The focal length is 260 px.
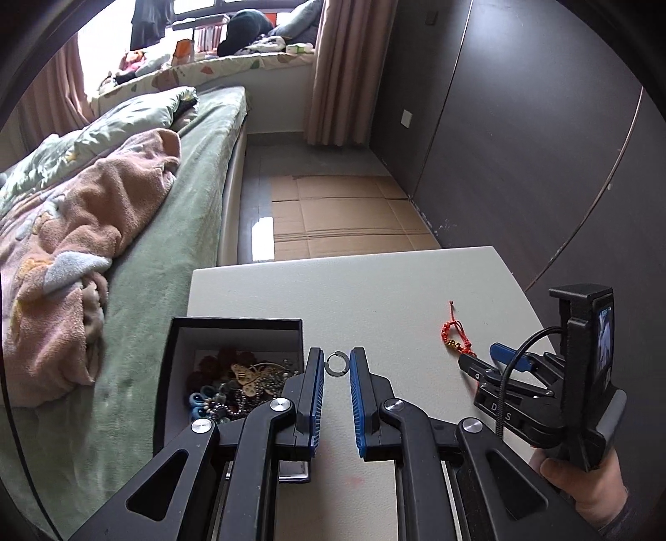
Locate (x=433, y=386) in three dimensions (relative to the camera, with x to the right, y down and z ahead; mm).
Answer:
(95, 94, 221)

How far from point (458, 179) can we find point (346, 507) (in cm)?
101.9

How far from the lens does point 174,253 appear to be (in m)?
0.28

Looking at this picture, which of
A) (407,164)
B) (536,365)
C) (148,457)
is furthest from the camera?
(407,164)

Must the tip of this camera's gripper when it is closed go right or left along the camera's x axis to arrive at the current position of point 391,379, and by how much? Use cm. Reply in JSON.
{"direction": "right", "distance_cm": 5.3}

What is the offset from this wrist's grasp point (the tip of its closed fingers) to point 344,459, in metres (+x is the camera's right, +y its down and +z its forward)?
(0.008, 0.103, 0.045)

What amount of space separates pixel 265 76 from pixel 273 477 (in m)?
1.68

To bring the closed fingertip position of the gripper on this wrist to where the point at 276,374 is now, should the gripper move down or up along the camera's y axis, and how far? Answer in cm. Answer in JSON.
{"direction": "down", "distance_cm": 3.0}

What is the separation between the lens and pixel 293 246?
3.029 ft

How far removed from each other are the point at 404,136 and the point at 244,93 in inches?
34.27

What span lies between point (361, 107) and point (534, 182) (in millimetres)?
1167

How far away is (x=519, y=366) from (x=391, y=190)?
1.20 m

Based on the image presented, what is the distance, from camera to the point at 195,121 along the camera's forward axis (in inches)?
23.12

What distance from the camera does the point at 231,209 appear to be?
65.2 centimetres

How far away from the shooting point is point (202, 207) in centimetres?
36.1

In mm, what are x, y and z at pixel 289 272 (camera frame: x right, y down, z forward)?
(-50, -19, 283)

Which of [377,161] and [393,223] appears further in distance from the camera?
[377,161]

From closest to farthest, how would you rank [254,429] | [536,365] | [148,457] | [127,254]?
[254,429] < [148,457] < [536,365] < [127,254]

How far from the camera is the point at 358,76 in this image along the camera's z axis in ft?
3.54

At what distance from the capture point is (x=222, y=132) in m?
0.56

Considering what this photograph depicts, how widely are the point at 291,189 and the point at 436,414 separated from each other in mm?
1163

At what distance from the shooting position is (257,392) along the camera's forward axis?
0.565ft

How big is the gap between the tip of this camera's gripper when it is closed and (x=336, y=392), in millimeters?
97

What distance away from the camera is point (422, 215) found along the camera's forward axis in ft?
3.69

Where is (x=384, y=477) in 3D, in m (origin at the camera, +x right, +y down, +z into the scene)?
(0.041, 0.154, 0.167)

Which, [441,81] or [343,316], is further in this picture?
[441,81]

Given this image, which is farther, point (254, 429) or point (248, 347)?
point (248, 347)
